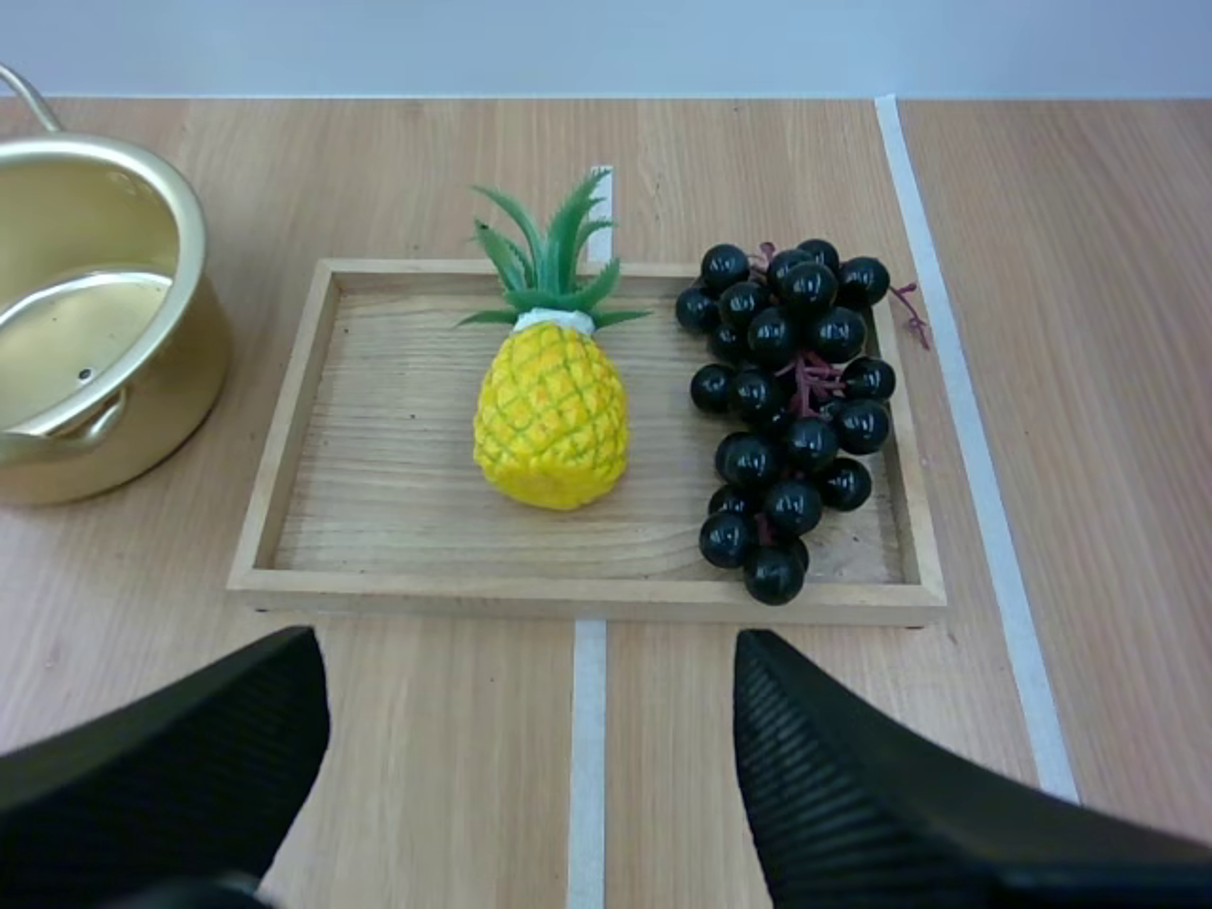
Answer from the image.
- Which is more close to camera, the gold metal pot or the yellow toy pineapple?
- The yellow toy pineapple
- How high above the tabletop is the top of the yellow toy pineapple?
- 67 mm
